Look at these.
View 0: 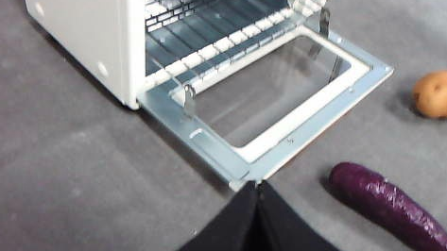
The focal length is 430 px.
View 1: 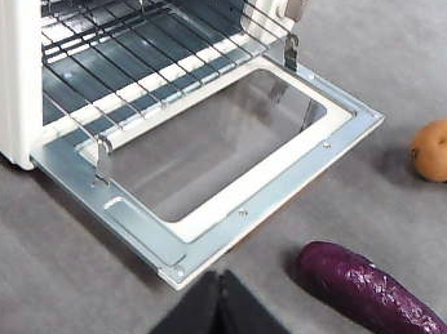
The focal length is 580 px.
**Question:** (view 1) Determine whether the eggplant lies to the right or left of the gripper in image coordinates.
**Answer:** right

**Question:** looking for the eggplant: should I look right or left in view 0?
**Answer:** right

